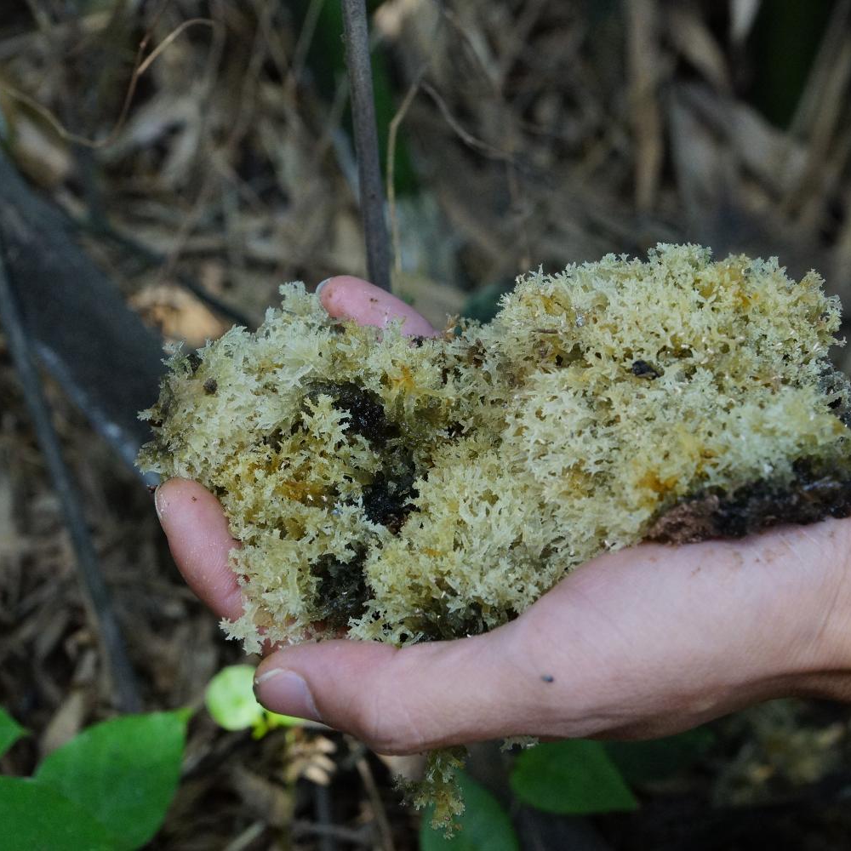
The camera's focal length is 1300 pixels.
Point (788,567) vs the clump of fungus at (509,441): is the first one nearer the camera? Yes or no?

Yes

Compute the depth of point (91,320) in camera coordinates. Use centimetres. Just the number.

39.2

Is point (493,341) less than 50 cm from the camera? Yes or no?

Yes

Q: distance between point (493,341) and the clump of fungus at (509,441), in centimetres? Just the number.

2.7

